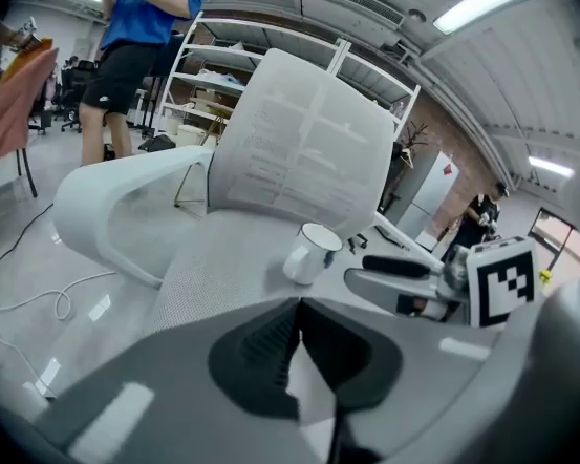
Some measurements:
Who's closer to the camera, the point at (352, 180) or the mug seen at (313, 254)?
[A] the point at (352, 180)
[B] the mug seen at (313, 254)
[B]
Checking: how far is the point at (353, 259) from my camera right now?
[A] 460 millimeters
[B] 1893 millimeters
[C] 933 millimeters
[A]
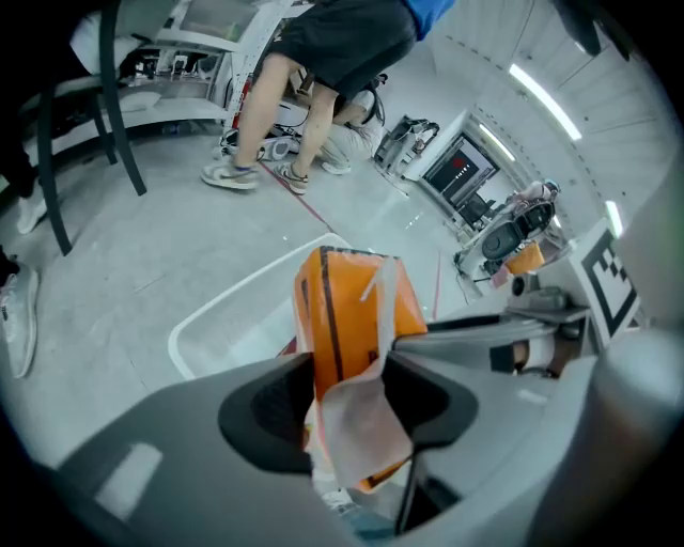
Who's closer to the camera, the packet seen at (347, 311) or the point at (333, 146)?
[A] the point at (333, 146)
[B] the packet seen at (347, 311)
[B]
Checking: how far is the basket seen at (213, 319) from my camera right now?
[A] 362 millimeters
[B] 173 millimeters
[B]
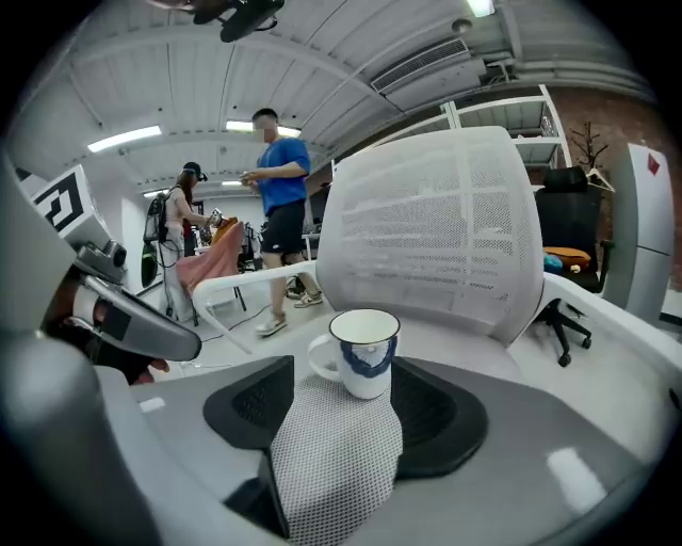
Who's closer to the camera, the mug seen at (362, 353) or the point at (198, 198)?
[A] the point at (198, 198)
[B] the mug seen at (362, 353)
[B]
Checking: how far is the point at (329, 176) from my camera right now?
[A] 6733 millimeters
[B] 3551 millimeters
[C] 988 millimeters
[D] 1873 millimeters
[B]
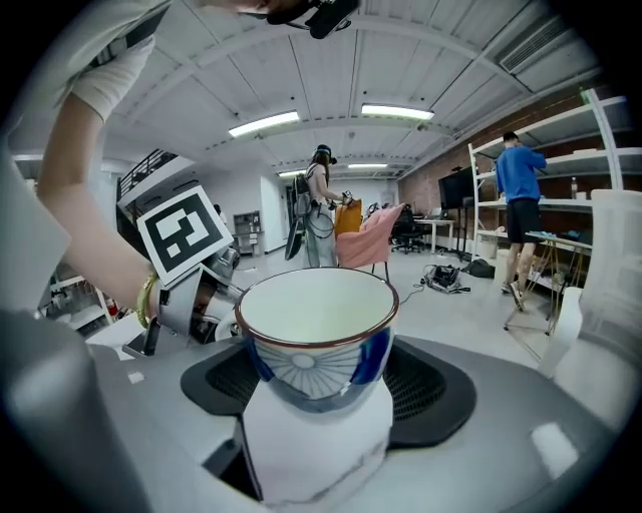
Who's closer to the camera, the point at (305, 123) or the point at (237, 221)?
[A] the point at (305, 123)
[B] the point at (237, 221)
[A]
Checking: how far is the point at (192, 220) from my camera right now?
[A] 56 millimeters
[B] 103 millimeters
[B]
